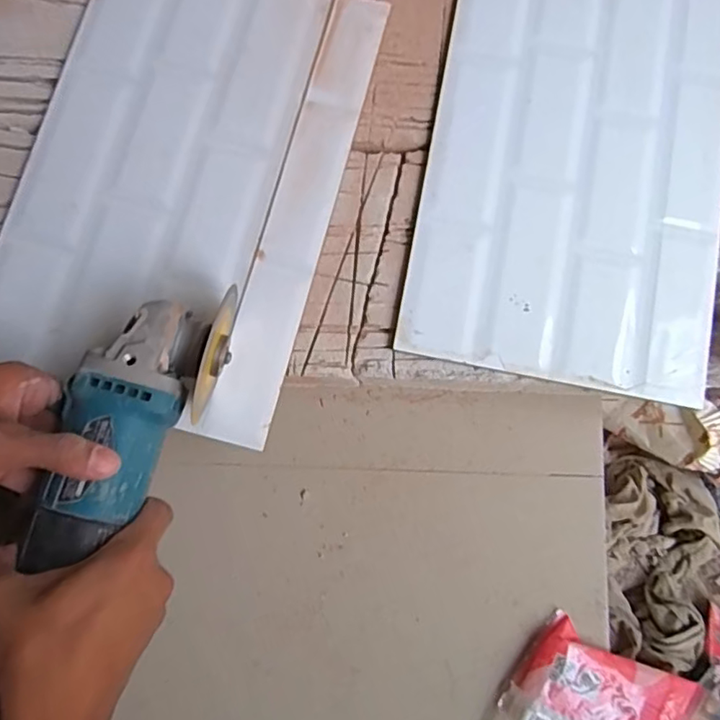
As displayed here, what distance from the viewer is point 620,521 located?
1.794ft

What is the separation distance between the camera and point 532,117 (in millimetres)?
481

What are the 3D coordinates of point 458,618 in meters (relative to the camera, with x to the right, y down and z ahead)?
(0.086, 0.226, 0.498)

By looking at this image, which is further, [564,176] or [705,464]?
[705,464]

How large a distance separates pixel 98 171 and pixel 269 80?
157 mm

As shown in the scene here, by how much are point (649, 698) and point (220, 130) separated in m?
0.59

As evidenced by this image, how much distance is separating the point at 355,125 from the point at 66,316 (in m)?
0.28

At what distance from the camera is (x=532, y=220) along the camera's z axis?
46.7 cm

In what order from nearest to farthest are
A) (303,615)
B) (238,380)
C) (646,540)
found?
(238,380) < (303,615) < (646,540)

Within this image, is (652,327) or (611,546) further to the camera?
(611,546)

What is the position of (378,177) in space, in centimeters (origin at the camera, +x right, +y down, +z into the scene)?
(1.5, -15.2, 47.8)

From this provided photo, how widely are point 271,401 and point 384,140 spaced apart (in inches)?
9.40

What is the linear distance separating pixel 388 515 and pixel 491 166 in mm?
312

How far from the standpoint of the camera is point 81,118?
46.5cm

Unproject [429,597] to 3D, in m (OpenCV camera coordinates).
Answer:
(0.062, 0.209, 0.501)

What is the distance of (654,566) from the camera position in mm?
548

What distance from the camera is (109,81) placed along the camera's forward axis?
470mm

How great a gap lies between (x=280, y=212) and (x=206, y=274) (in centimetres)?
7.7

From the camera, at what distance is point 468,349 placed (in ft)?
1.48

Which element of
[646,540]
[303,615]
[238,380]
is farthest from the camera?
[646,540]

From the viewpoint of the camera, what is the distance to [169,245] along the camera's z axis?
454 millimetres

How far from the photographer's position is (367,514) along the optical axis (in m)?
0.51

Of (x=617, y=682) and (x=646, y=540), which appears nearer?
(x=617, y=682)
